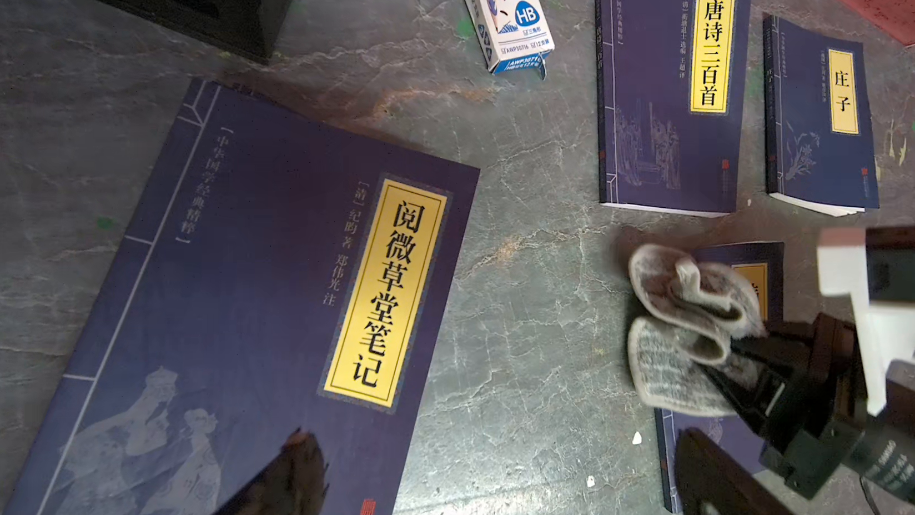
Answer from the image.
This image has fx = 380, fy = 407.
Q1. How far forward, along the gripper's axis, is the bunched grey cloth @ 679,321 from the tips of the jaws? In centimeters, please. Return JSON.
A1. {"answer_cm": 15.0}

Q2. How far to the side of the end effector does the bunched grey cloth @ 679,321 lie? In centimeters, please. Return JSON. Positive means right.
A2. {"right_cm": 12.9}

